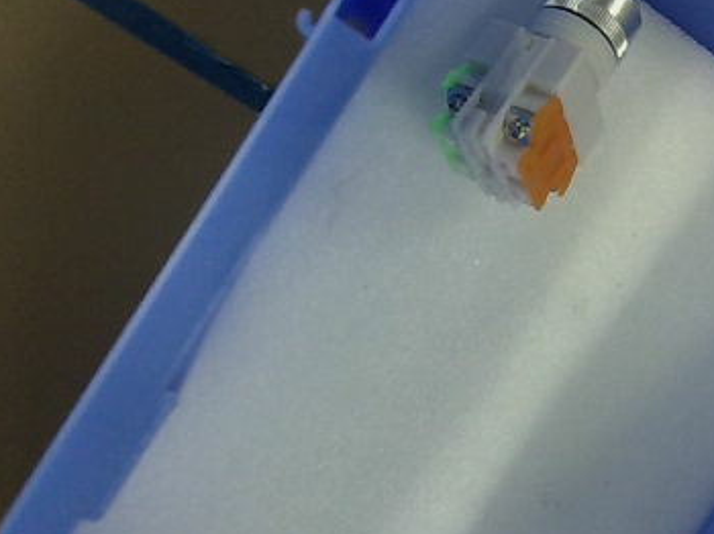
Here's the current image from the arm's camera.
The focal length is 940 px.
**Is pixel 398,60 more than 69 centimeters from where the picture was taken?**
no

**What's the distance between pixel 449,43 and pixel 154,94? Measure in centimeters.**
~9 centimeters

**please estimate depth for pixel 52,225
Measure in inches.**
~12 inches

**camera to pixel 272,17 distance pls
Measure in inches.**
~12 inches

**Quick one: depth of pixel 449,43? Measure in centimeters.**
~29 centimeters

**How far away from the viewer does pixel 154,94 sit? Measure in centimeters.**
~30 centimeters

